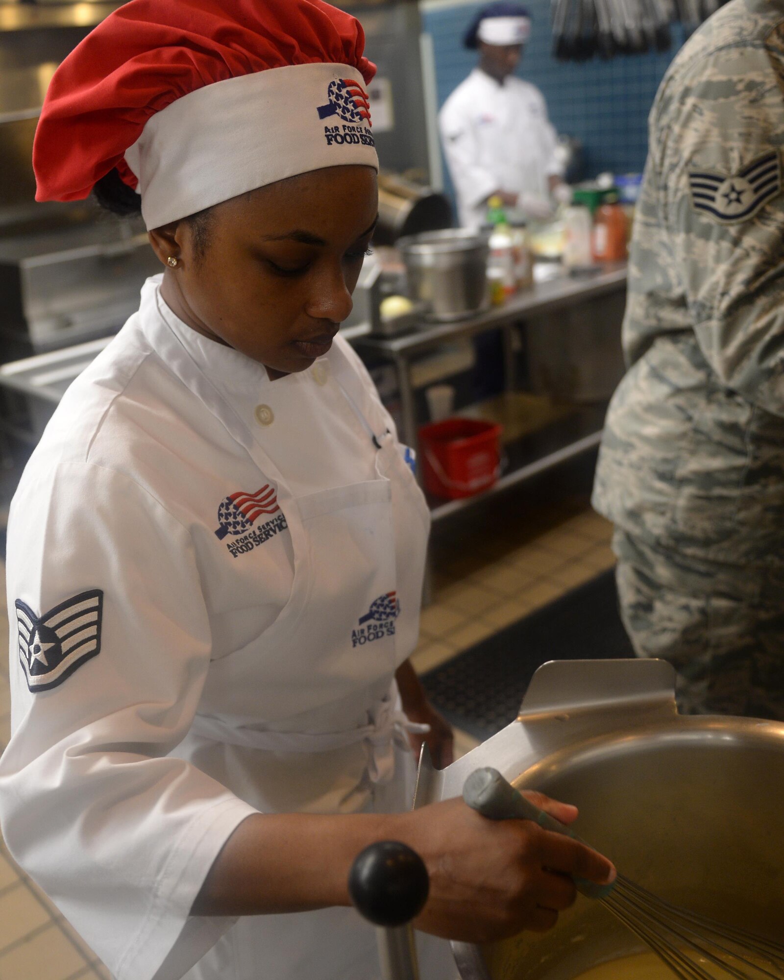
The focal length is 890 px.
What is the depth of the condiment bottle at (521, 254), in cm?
352.7
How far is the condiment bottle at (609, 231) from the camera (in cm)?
378.7
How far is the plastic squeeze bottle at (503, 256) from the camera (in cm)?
344.3
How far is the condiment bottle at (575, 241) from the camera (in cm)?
378.5
